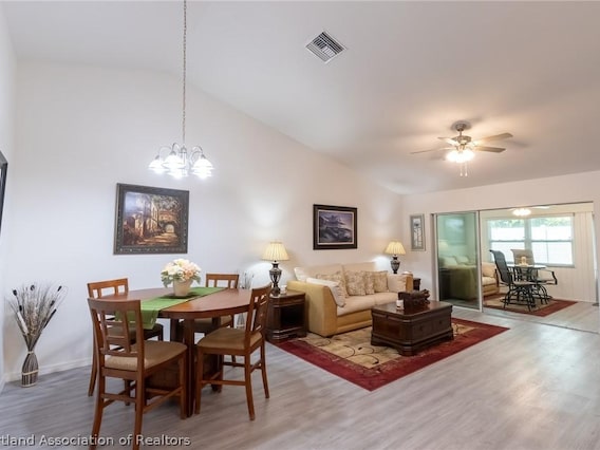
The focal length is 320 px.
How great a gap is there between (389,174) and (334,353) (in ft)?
12.0

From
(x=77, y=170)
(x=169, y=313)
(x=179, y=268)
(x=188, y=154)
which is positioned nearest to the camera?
(x=169, y=313)

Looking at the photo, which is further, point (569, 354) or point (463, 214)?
point (463, 214)

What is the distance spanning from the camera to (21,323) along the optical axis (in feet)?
10.4

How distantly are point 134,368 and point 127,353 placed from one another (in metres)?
0.13

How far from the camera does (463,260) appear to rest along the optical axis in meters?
6.33

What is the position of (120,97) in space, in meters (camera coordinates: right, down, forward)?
(-2.12, -1.51, 3.82)

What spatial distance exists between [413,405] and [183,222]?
3273 mm

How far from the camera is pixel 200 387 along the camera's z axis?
2537 millimetres

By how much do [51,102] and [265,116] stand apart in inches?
100

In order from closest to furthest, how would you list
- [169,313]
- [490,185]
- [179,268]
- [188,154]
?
[169,313] → [179,268] → [188,154] → [490,185]

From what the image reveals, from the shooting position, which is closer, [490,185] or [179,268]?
[179,268]

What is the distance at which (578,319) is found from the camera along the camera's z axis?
540cm

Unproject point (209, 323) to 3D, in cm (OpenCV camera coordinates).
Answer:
(-90, 99, 321)

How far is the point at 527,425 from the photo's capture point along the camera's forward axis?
232cm

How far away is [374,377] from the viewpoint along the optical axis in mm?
3139

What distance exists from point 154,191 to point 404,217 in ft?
16.9

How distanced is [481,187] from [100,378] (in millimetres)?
6194

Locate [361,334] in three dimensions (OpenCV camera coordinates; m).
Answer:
(0.89, 1.56, 4.56)

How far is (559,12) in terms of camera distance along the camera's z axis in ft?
7.73

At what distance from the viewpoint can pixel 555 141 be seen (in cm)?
402

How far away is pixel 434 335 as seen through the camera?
4.06 meters
